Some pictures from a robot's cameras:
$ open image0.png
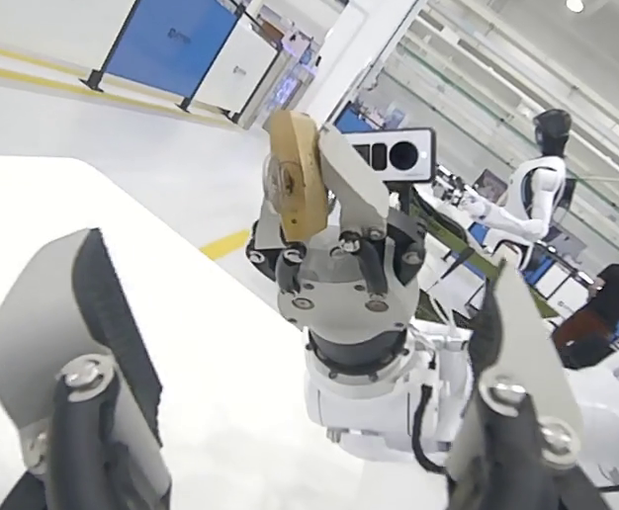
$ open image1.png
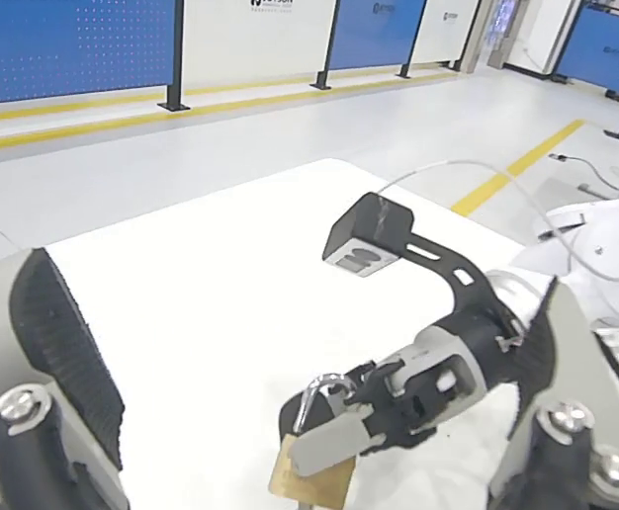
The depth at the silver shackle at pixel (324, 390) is thirty-two centimetres.
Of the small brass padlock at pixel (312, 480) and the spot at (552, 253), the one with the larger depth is the spot at (552, 253).
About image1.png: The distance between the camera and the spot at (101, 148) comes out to two hundred twenty-five centimetres.
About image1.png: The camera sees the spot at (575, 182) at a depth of three hundred thirty-one centimetres.
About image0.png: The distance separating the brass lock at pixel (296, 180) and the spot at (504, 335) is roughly twelve centimetres.
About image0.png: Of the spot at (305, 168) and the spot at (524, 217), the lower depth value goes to the spot at (305, 168).
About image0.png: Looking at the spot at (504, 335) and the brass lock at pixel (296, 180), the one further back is the brass lock at pixel (296, 180).
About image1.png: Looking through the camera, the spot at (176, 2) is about two hundred fifty-four centimetres away.
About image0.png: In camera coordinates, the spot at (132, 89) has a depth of four hundred forty-four centimetres.
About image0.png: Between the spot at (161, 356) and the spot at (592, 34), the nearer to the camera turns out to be the spot at (161, 356).
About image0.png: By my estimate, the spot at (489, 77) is six hundred sixty-nine centimetres from the camera.
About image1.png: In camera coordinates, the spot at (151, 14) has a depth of two hundred forty-seven centimetres.
